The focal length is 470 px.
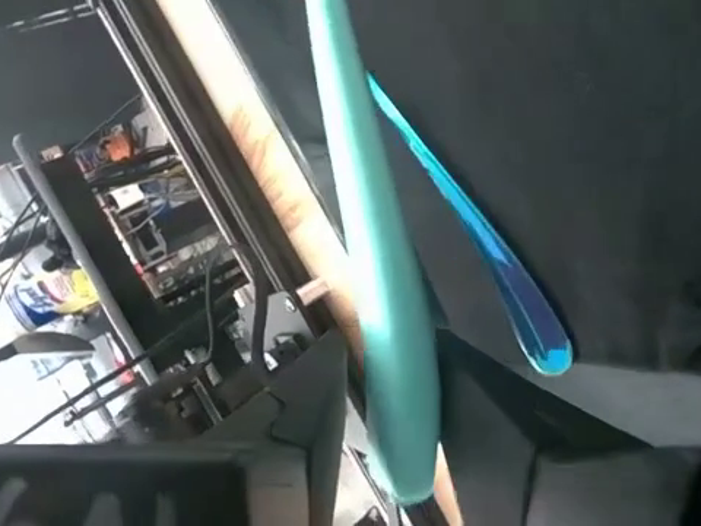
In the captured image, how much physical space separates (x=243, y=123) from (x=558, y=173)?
0.216 meters

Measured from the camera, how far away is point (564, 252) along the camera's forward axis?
0.117 meters

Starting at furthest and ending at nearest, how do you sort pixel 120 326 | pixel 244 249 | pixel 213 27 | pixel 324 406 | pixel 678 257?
pixel 120 326, pixel 244 249, pixel 213 27, pixel 678 257, pixel 324 406

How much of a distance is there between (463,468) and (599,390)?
73 millimetres

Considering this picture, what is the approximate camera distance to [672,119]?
0.082 m

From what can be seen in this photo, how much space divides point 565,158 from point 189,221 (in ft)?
10.187

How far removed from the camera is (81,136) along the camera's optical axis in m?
4.177

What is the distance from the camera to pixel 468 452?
81 mm

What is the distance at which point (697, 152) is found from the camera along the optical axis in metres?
0.082

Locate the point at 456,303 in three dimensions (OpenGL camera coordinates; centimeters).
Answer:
(3.7, -1.4, -17.0)

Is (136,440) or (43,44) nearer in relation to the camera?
(136,440)

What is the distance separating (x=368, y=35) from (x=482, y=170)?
0.176 ft

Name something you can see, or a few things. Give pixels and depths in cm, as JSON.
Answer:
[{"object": "smooth teal handle", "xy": [380, 313], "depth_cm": 9.2}, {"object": "flat black napkin", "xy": [633, 162], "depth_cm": 9.2}]

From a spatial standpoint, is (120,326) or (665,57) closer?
(665,57)

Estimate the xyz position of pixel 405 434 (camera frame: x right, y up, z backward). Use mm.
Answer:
(10, -32, -88)

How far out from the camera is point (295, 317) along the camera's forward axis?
0.988ft

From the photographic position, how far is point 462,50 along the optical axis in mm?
114

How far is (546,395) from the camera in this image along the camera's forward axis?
0.073 meters
